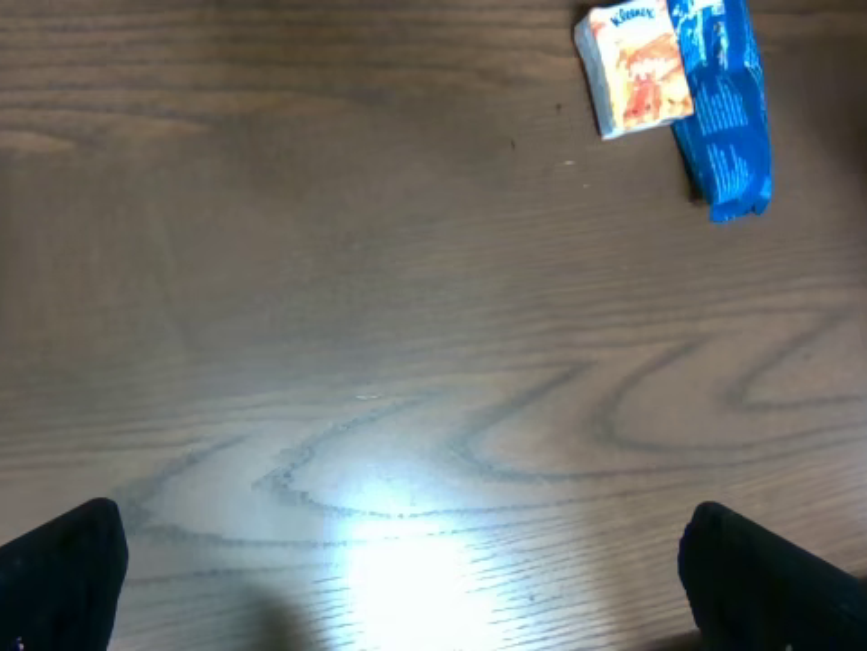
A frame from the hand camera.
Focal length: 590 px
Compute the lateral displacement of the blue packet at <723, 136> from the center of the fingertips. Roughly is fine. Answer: Around 20 cm right.
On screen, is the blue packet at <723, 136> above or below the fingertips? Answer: In the image, the blue packet at <723, 136> is above the fingertips.
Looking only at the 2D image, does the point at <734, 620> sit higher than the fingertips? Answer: No.
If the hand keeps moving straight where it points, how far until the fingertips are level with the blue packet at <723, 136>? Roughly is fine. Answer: 30 cm along the approach axis.
